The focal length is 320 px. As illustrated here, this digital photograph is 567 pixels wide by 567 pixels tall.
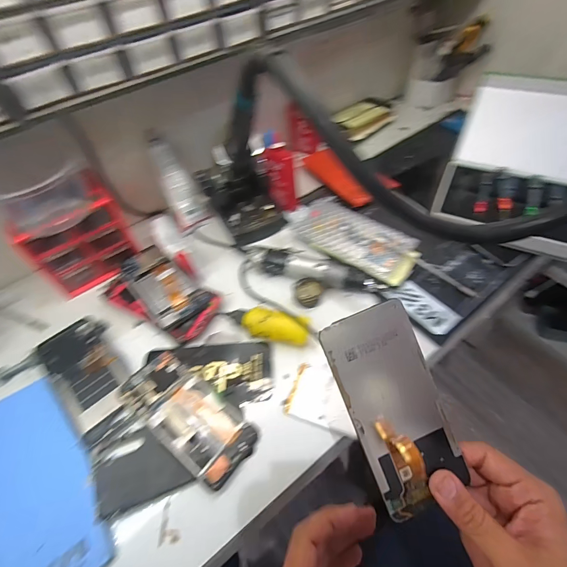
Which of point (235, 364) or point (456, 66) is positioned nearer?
point (235, 364)

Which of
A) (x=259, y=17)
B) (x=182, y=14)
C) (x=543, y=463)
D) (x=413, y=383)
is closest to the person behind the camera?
(x=413, y=383)

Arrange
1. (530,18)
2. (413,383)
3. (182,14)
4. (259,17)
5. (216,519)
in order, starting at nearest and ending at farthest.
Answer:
(413,383)
(216,519)
(182,14)
(259,17)
(530,18)

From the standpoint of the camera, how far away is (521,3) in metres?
0.62

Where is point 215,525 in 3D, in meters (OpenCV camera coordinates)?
(-0.064, 0.227, 0.299)

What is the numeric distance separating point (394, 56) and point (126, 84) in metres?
0.64

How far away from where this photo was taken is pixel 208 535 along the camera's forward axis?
29.5 centimetres

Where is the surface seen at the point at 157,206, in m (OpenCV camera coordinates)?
(-0.231, -0.141, 0.583)

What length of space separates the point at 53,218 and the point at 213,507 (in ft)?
1.27

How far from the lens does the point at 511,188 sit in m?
0.49

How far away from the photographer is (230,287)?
0.46 meters

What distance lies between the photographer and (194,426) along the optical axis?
34.4cm

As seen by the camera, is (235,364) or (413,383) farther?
(235,364)

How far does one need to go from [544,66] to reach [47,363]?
0.99 m

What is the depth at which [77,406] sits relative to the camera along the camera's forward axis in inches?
14.34

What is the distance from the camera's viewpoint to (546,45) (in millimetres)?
614

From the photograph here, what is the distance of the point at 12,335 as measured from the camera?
454 millimetres

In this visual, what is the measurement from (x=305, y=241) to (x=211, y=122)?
29.7 centimetres

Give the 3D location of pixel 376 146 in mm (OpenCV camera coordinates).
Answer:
(193, -283, 660)

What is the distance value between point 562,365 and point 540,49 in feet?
3.22

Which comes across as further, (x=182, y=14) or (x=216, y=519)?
(x=182, y=14)

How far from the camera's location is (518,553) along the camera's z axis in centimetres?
20.6

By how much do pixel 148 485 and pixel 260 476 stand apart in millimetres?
111
